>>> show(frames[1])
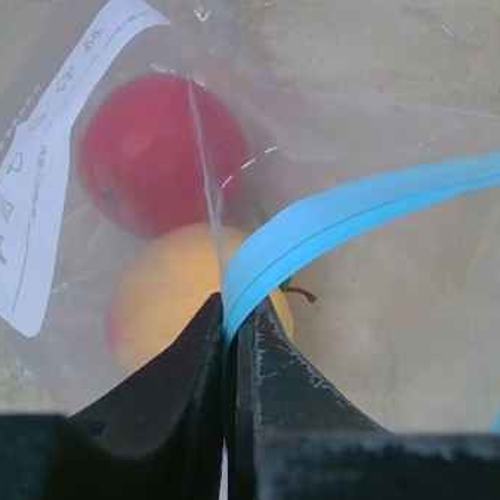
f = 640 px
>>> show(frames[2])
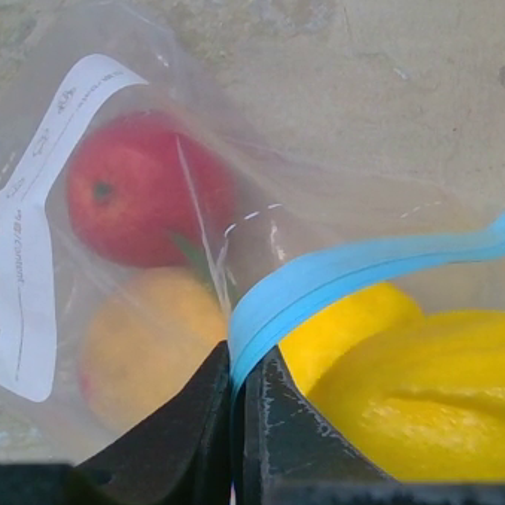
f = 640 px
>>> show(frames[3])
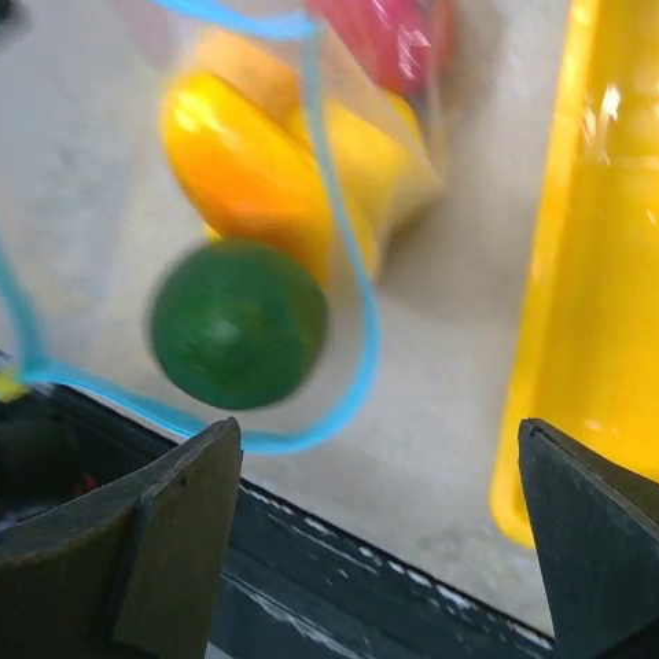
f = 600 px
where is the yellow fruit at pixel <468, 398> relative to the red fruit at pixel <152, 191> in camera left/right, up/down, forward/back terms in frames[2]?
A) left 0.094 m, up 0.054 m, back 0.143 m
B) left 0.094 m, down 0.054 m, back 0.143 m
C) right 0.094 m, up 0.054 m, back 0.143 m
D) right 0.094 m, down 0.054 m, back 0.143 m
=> D)
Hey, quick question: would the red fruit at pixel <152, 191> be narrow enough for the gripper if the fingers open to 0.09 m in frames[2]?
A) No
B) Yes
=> B)
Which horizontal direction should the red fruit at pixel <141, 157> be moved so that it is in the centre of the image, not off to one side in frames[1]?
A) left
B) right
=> B)
